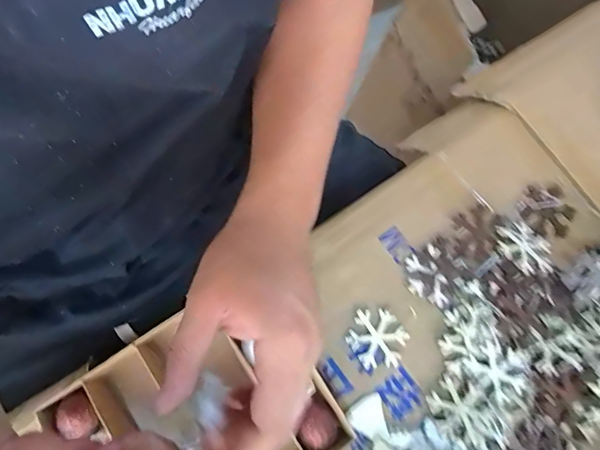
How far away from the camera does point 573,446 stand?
0.37m

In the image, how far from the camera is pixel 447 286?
403mm

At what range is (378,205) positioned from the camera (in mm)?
421

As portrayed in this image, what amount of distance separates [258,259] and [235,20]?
0.14 meters

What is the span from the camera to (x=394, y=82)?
871 millimetres

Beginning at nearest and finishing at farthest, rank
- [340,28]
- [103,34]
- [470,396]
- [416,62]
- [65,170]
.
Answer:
[103,34]
[65,170]
[340,28]
[470,396]
[416,62]

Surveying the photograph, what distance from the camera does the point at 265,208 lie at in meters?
0.25

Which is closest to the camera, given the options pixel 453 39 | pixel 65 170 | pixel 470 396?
pixel 65 170

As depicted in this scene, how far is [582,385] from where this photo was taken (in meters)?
0.38

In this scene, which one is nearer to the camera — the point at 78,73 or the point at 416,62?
the point at 78,73

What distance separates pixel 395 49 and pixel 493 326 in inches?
24.72

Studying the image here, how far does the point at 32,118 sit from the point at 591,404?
0.48 m

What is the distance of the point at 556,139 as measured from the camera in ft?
1.50

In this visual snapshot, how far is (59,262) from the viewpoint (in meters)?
0.28

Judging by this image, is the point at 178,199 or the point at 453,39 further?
the point at 453,39

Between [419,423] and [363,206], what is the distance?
0.671 ft

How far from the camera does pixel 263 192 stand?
0.26 metres

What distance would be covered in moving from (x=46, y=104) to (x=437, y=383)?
1.231 ft

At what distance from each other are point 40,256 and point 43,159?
84mm

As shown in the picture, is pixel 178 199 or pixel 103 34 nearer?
pixel 103 34

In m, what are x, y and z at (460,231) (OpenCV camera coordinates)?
(0.153, 0.007, 0.414)

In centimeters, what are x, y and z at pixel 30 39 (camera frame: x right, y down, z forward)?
(-12.1, -8.4, 17.5)

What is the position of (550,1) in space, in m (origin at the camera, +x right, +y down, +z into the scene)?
(0.583, -0.523, 1.024)
